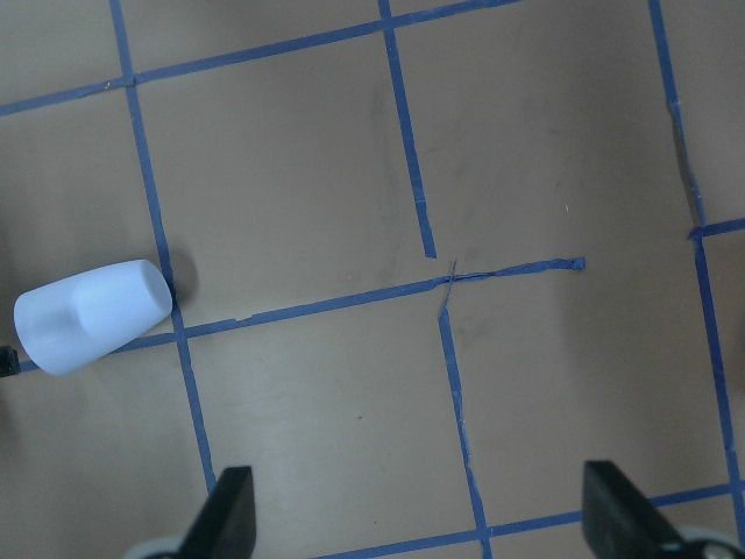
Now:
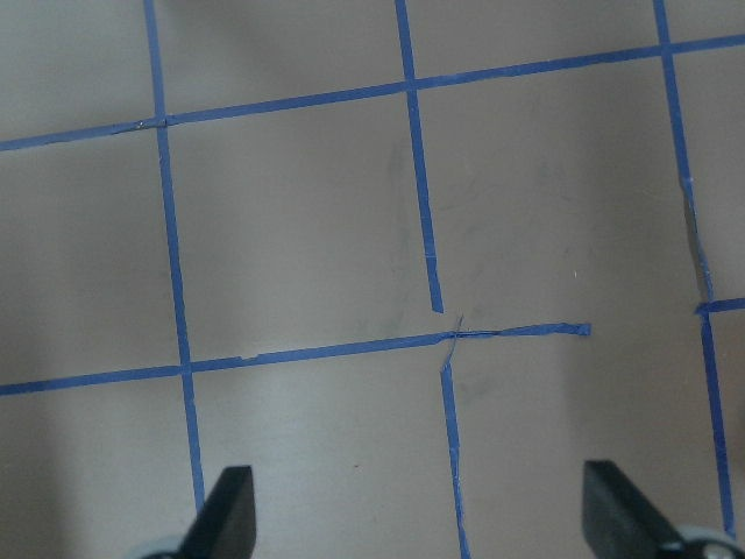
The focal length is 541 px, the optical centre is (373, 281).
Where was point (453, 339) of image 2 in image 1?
[448, 284]
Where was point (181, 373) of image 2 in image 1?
[175, 340]
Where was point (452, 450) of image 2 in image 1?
[454, 393]
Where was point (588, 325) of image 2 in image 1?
[582, 259]
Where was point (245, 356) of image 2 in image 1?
[239, 318]
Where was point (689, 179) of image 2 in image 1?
[677, 103]
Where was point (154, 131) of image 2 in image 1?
[123, 91]
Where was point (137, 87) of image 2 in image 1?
[100, 46]
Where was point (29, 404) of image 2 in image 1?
[23, 383]
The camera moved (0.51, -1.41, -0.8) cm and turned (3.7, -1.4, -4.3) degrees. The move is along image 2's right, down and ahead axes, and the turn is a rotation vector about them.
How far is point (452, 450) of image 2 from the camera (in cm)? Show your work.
Match in image 1: (454, 393)
Lens distortion: small
Without the rotation = (454, 393) rotated by (-3.7, 1.4, 4.3) degrees = (459, 437)
Parallax in y = 437 - 450 = -13 px
Pixels from centre = 437 - 281 = 156 px
Depth = (focal length × move down - pixels from centre × move ahead) / parallax = (541 × (-1.41) - 156 × (-0.8)) / (-13) = (-762.81 - (-124.8)) / (-13) = -638.01 / (-13) = 49.1 cm
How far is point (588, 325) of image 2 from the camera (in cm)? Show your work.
Match in image 1: (582, 259)
Lens distortion: small
Without the rotation = (582, 259) rotated by (-3.7, 1.4, 4.3) degrees = (597, 310)
Parallax in y = 310 - 325 = -15 px
Pixels from centre = 310 - 281 = 29 px
Depth = (focal length × move down - pixels from centre × move ahead) / parallax = (541 × (-1.41) - 29 × (-0.8)) / (-15) = (-762.81 - (-23.2)) / (-15) = -739.61 / (-15) = 49.3 cm
